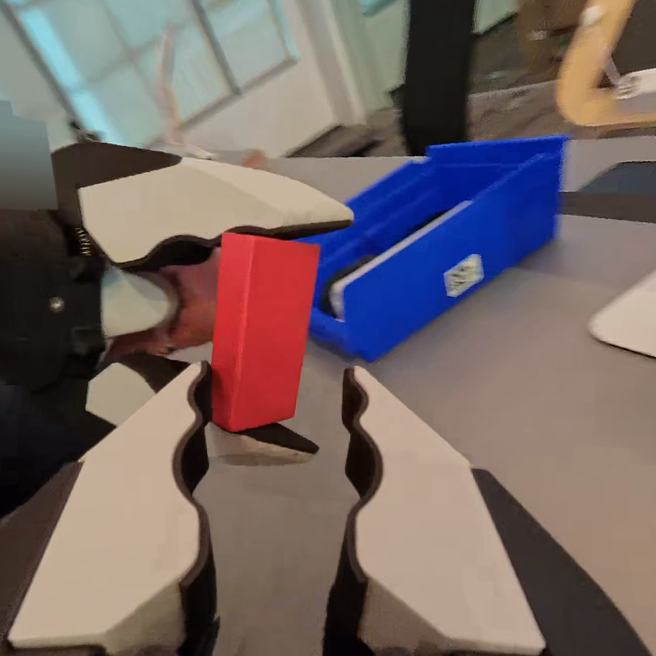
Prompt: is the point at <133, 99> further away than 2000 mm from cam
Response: Yes.

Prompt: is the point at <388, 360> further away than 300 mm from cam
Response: Yes.

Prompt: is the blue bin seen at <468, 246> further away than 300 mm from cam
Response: Yes.

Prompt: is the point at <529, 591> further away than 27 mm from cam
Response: Yes.

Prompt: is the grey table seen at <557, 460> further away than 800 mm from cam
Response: No.

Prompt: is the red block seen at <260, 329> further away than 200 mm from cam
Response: No.

